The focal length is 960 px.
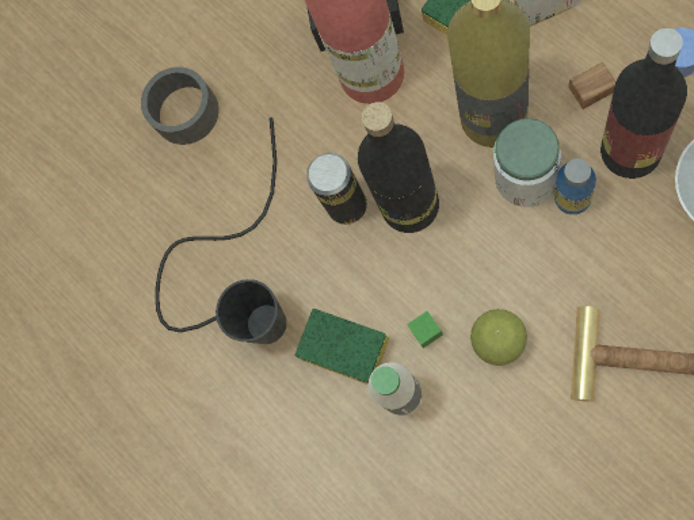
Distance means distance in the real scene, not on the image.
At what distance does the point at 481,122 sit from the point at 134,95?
0.498 m

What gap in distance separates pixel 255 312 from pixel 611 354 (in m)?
0.444

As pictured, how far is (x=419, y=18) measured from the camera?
1291 mm

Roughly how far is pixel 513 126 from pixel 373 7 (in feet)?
0.701

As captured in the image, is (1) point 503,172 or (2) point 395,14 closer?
(1) point 503,172

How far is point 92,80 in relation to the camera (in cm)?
135.4

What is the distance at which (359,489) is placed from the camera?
115.7cm

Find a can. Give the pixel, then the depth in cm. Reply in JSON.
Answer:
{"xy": [336, 187], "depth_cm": 111.1}

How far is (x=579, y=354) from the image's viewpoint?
1.126 meters

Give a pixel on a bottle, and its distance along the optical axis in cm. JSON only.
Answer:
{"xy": [397, 171], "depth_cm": 102.3}

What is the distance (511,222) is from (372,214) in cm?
17.9

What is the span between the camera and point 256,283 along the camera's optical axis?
45.06 inches

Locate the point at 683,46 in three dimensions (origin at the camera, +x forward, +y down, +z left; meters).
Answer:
(1.184, -0.267, -0.422)

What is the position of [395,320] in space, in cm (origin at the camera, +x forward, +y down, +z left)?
(119.9, 7.5, -6.0)

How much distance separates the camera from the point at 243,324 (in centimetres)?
121.1

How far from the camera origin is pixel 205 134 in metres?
1.300

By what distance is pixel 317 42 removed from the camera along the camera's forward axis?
1.277 metres
